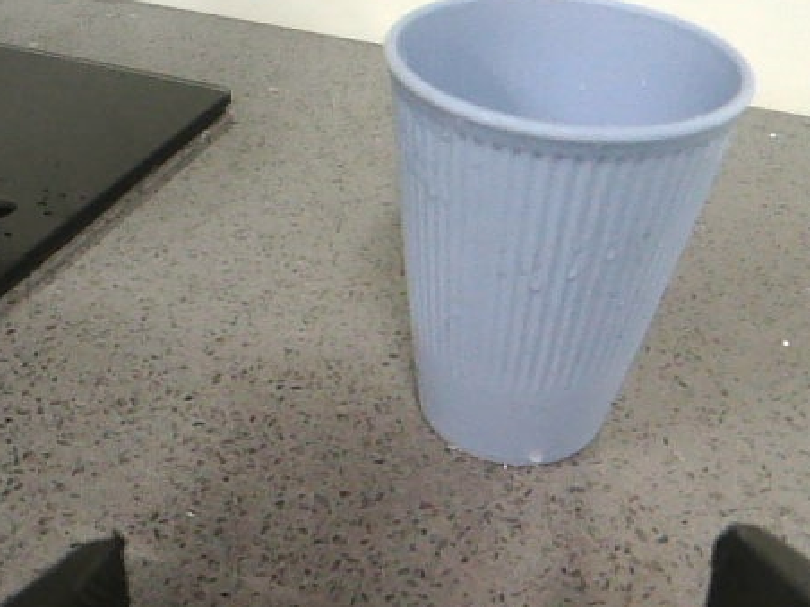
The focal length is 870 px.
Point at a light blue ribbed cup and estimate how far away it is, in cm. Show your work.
Pixel: (538, 332)
Edge pixels: (405, 238), (697, 211)
Span in pixels = √((697 − 405)² + (238 − 211)²) = 293 px
Real span ≈ 6.7 cm
Depth = focal length × real span / span in pixels = 870 × 6.7 / 293 = 19.9 cm
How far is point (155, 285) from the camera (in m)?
0.301
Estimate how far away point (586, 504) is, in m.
0.234
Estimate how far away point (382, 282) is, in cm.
31.0
